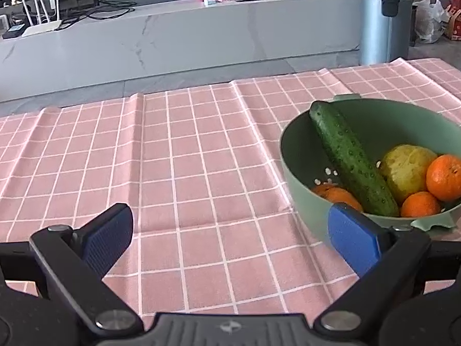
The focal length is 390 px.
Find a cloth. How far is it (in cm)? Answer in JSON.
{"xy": [74, 174], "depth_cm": 46.2}
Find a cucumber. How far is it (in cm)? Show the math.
Pixel: (351, 166)
Endpoints: (336, 170), (365, 152)
Size in the image = √((365 - 336)² + (170 - 152)²) = 34 px
Actual size ≈ 3.2 cm
Distance = focal length × actual size / size in the image = 390 × 3.2 / 34 = 36.7 cm
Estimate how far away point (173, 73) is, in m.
1.825
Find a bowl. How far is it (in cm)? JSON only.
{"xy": [423, 123], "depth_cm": 37.3}
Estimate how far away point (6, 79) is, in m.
1.666
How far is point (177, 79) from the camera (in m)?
1.759
